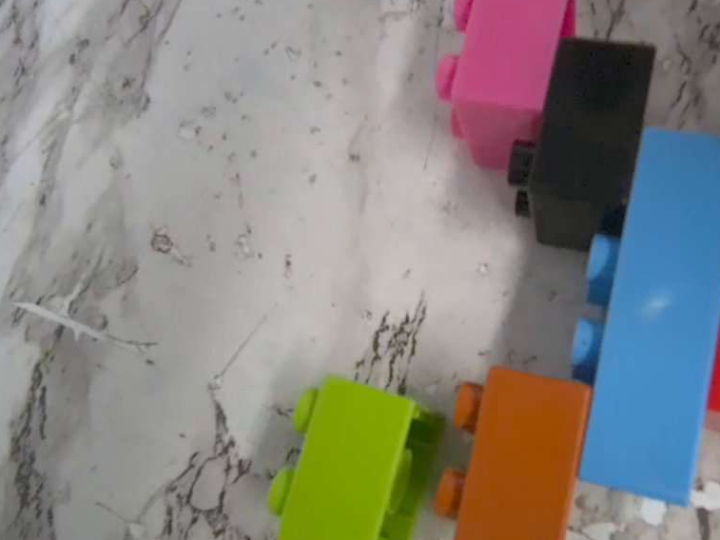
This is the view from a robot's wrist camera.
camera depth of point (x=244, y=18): 20cm.
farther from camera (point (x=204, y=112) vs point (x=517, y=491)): Point (x=204, y=112).
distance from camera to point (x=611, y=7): 16cm.
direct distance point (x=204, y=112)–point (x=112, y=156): 3cm.
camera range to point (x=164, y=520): 17cm.
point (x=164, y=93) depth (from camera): 20cm.
